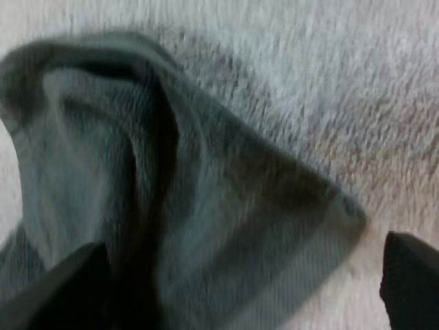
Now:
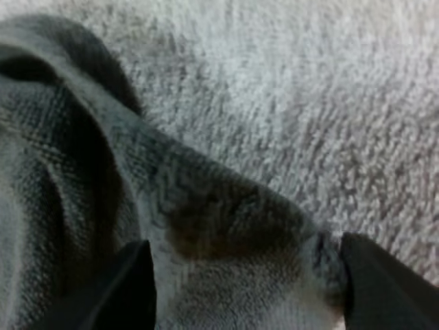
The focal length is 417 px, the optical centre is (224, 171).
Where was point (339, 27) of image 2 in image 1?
[352, 62]
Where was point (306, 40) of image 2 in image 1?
[330, 69]
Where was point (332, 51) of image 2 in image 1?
[346, 77]
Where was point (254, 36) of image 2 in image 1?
[293, 64]
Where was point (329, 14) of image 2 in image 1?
[346, 53]
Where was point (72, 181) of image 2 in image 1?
[148, 156]
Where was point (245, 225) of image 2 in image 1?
[279, 189]
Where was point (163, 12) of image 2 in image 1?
[226, 41]
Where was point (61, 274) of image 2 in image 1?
[128, 226]
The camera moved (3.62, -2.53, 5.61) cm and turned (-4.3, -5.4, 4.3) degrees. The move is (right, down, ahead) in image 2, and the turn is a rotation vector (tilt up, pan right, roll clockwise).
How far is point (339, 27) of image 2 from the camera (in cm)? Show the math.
In image 1: (352, 62)
Lens distortion: small
With the camera's turn undone = (352, 62) rotated by (4.3, 5.4, -4.3) degrees = (390, 12)
Shift in x = 390 − 339 = 51 px
Pixels from centre = 390 − 224 = 166 px
Depth = (focal length × move right − pixels from centre × move ahead) / shift = (417 × 3.62 − 166 × 5.61) / 51 = (1509.54 − 931.26) / 51 = 578.28 / 51 = 11.3 cm
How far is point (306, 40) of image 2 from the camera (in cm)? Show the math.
In image 1: (330, 69)
Lens distortion: small
With the camera's turn undone = (330, 69) rotated by (4.3, 5.4, -4.3) degrees = (366, 22)
Shift in x = 366 − 306 = 60 px
Pixels from centre = 366 − 224 = 142 px
Depth = (focal length × move right − pixels from centre × move ahead) / shift = (417 × 3.62 − 142 × 5.61) / 60 = (1509.54 − 796.62) / 60 = 712.92 / 60 = 11.9 cm
